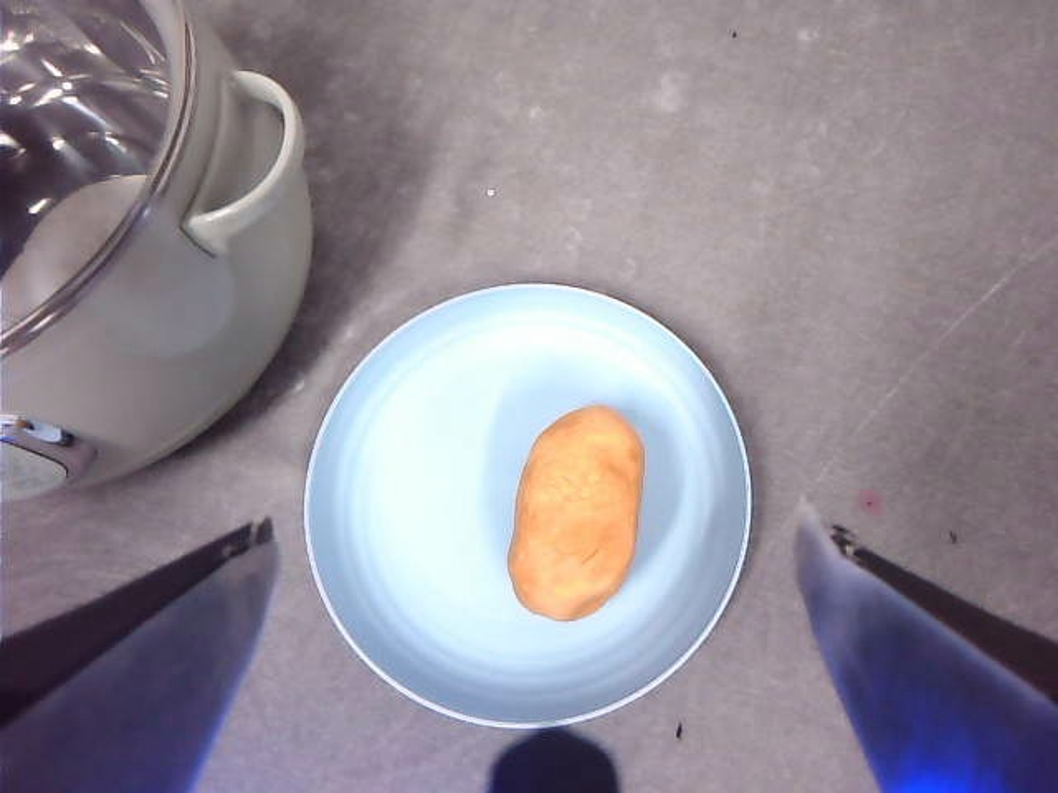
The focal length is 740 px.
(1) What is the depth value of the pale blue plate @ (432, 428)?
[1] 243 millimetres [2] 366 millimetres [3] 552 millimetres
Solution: 2
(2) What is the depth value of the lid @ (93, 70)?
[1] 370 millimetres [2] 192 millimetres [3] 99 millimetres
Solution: 1
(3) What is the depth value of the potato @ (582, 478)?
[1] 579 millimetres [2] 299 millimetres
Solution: 2
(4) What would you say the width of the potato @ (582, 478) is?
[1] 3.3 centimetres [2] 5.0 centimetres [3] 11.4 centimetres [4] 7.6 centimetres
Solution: 2
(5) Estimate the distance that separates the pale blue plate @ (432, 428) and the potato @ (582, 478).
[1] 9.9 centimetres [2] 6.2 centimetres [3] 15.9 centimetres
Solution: 1
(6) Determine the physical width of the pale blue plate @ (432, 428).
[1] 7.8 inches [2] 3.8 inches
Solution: 1
